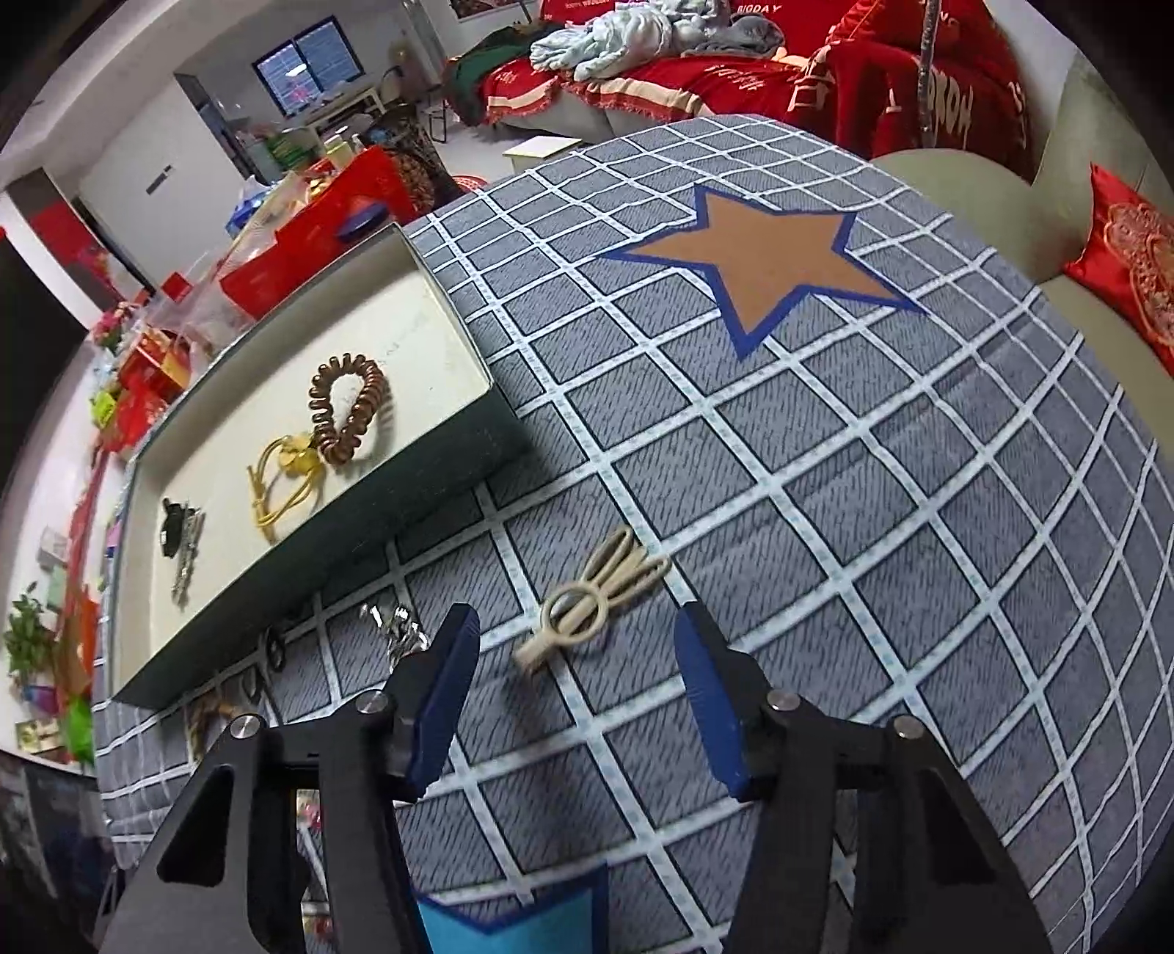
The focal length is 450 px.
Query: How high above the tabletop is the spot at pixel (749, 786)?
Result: Relative to the tabletop, the height of the spot at pixel (749, 786) is 2 inches.
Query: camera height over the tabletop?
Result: The lens's height over the tabletop is 5 inches.
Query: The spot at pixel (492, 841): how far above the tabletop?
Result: Relative to the tabletop, the height of the spot at pixel (492, 841) is 0 inches.
